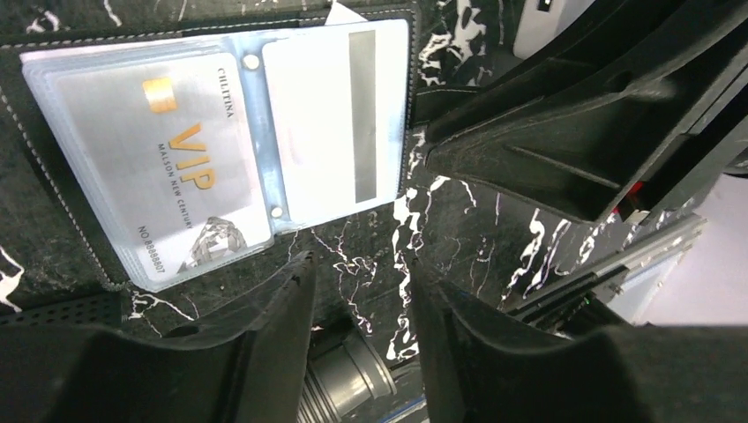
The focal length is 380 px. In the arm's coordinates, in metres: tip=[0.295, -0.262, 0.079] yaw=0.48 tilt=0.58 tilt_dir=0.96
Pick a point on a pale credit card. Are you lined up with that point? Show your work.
Pale credit card: pixel (157, 114)
Going straight down, the gripper lands at: (311, 200)
Gap right in the image ~ -0.053 m
Gap up in the image ~ 0.054 m
Image right, in the arm's axes = (cos(yaw), sin(yaw)) = (cos(0.48), sin(0.48)) = (0.887, 0.462)
Image up, in the arm's axes = (-sin(yaw), cos(yaw)) = (-0.462, 0.887)
Move = gap right * image right + gap up * image up = -0.053 * (0.887, 0.462) + 0.054 * (-0.462, 0.887) = (-0.072, 0.023) m
Target = tip + move = (0.295, -0.262) + (-0.072, 0.023) = (0.223, -0.239) m
Length of the move = sqrt((-0.072)**2 + 0.023**2) = 0.076 m
Lined up (within 0.02 m)? 0.076 >= 0.02, so no
